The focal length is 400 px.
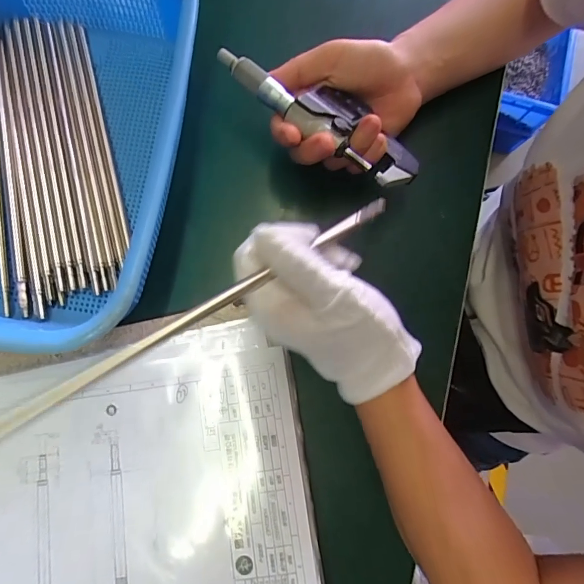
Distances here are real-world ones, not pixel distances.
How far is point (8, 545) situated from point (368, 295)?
10.77 inches

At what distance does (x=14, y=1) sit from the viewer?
0.983 feet

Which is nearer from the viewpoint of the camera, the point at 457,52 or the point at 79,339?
the point at 79,339

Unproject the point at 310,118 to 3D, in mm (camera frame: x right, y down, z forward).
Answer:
(12, -116, 259)

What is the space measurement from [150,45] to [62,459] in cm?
33.4

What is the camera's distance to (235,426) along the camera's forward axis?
0.268 meters

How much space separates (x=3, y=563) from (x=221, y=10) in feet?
1.559

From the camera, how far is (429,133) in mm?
347

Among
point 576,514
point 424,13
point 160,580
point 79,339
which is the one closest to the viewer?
point 79,339

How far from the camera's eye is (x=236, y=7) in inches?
14.54

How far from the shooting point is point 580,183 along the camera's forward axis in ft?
0.804

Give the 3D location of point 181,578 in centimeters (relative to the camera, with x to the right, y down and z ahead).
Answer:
(-7.0, 17.7, 25.6)

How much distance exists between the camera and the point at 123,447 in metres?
0.264

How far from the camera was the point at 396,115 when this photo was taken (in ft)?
0.964

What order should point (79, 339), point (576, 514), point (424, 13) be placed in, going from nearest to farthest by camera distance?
1. point (79, 339)
2. point (424, 13)
3. point (576, 514)

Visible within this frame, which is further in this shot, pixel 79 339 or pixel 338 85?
pixel 338 85

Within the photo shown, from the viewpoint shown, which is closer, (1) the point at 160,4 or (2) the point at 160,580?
(2) the point at 160,580

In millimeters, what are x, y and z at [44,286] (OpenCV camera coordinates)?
(-184, -5, 286)

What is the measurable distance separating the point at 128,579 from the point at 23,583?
0.065 meters

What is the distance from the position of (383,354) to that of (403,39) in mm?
229

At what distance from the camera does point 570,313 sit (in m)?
0.258

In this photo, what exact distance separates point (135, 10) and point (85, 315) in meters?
0.251

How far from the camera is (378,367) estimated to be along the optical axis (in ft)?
0.726
